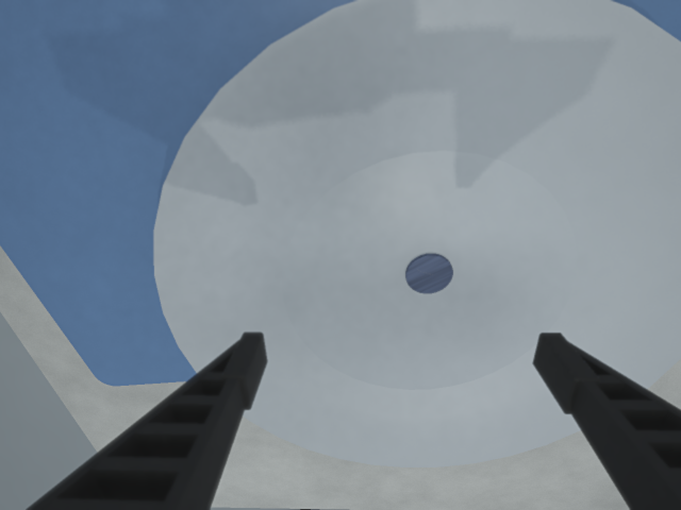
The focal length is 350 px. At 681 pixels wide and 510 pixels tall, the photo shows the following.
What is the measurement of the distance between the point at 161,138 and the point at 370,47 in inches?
3.86

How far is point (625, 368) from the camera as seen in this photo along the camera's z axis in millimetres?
188

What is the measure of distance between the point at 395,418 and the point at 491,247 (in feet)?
0.435

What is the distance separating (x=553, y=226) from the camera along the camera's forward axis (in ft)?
0.535

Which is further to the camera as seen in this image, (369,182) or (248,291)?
(248,291)

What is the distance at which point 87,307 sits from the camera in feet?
0.678

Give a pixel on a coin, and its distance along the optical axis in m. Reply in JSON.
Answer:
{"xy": [429, 273], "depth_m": 0.177}

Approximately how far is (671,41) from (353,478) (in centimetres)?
32.6

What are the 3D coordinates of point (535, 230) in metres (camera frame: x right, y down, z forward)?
(0.093, -0.012, 0.164)

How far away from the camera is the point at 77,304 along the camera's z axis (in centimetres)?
20.6

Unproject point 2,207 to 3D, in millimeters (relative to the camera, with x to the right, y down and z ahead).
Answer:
(-167, -24, 176)

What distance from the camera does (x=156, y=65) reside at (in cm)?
14.0

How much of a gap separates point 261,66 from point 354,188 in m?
0.062

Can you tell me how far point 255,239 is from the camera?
0.552 ft

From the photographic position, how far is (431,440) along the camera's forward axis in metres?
0.232

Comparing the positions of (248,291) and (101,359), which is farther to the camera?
(101,359)

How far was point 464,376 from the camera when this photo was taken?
0.712 ft

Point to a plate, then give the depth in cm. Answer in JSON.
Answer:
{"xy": [476, 170], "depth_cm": 15.1}
